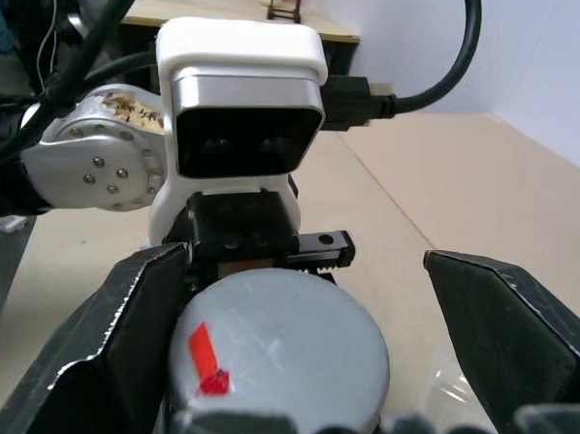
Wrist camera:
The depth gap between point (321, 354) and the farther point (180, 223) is 0.065 m.
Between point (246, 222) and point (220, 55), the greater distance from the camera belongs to point (246, 222).
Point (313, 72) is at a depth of 0.106 m.
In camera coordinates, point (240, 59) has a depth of 0.099 m.
